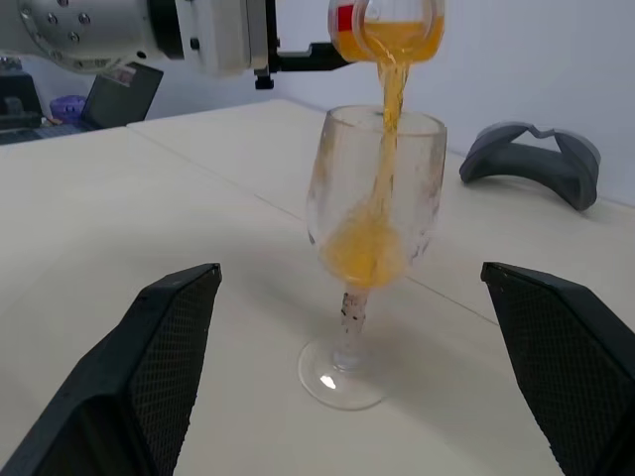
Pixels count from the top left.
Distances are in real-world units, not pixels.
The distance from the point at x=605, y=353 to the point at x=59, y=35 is 0.286 meters.
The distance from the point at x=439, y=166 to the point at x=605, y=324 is 0.150 meters.
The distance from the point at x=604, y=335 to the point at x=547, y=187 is 0.615 meters.
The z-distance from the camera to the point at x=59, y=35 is 0.220 meters.
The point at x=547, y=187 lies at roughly 0.589 meters from the camera.
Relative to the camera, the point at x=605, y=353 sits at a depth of 0.061 meters.
